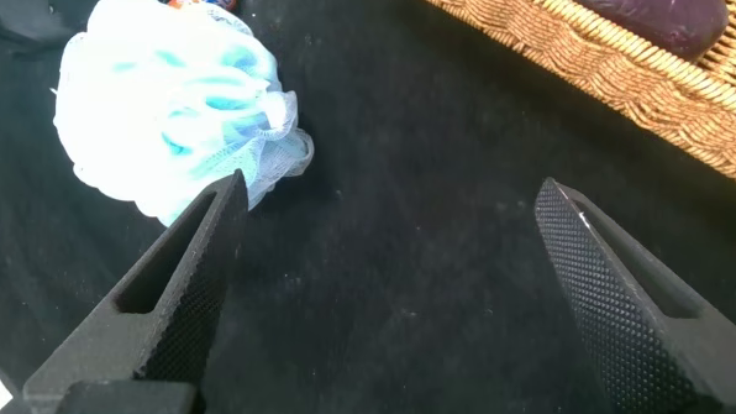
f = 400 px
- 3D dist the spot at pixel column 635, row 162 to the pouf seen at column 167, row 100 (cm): 26.3
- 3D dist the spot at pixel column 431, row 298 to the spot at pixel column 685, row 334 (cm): 19.2
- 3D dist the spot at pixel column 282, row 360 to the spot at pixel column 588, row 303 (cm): 23.5
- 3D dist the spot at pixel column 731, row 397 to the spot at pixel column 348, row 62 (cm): 27.1
